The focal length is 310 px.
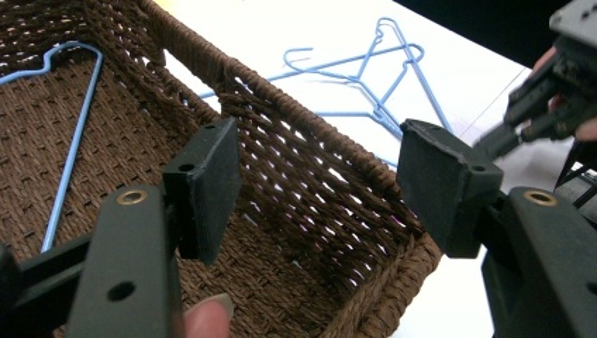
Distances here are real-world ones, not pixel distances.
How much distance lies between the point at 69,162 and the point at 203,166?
0.213m

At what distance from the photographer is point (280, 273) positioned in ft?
0.699

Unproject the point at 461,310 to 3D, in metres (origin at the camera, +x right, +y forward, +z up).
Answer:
(0.120, 0.221, -0.104)

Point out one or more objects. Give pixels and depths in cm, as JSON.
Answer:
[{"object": "basket", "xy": [296, 141], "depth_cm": 16.7}]

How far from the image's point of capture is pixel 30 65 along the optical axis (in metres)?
0.295

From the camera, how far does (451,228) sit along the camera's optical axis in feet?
0.272

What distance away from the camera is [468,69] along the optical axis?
1.560 feet

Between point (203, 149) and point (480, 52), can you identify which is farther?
point (480, 52)

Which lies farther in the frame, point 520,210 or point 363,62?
point 363,62

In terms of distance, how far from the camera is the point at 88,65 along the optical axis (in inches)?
12.31

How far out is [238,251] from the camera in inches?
8.52

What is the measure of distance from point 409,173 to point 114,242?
88mm

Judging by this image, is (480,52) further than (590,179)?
No

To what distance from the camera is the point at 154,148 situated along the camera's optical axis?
10.32 inches

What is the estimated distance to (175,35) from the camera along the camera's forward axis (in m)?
0.203

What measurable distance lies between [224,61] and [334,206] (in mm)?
107

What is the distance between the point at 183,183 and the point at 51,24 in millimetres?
334

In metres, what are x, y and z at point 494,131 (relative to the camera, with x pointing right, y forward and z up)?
(0.186, 0.285, 0.035)
